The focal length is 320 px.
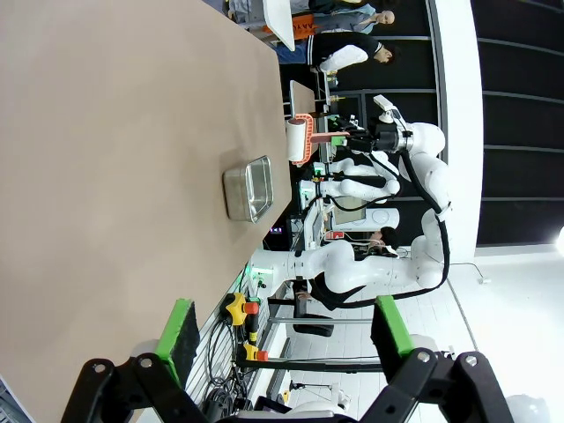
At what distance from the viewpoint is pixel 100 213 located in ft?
1.023

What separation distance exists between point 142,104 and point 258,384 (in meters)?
1.103

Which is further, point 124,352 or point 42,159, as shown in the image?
point 124,352

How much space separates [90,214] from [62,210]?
0.040m

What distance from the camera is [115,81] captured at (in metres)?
0.327

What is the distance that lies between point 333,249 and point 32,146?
104.5 cm

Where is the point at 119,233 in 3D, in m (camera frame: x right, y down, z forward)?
(-0.189, 0.020, 0.343)

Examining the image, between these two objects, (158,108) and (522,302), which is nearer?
(158,108)

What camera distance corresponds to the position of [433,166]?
75.7 centimetres

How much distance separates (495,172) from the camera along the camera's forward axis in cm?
371.1

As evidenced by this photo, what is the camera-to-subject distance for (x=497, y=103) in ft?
11.173

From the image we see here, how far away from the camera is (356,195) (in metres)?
2.240

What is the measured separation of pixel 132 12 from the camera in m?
0.339

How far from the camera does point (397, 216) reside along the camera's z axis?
14.269 feet

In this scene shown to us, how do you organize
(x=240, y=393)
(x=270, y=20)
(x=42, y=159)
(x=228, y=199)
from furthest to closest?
1. (x=270, y=20)
2. (x=240, y=393)
3. (x=228, y=199)
4. (x=42, y=159)

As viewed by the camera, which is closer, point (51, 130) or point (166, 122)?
point (51, 130)

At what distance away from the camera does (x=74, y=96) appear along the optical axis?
0.266 m

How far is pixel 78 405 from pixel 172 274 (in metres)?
0.389

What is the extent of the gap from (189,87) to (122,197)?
251 millimetres

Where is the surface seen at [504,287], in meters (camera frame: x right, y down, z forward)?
(2.800, 0.890, 3.261)

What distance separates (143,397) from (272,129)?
1.003m

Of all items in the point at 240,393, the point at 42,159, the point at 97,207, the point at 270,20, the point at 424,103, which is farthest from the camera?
the point at 424,103

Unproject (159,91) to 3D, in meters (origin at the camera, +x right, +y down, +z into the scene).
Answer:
(-0.176, -0.181, 0.417)
